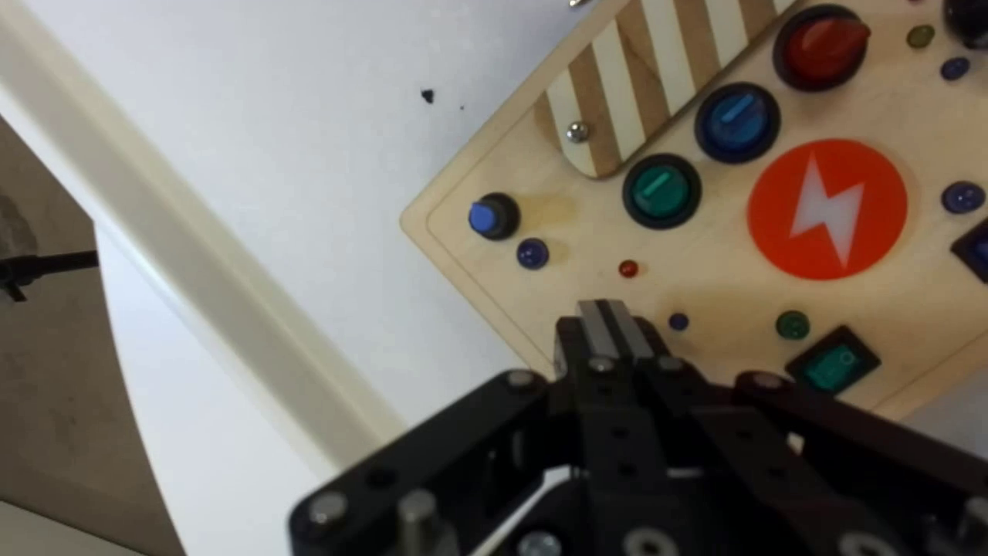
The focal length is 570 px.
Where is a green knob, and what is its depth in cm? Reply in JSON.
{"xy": [660, 188], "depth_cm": 16.7}
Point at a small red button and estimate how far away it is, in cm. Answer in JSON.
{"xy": [828, 43], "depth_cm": 14.4}
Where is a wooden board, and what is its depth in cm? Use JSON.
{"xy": [911, 303], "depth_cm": 15.6}
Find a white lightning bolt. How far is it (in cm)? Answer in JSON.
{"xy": [831, 211], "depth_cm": 15.7}
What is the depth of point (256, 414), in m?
0.265
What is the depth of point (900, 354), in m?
0.160
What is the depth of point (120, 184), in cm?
25.2
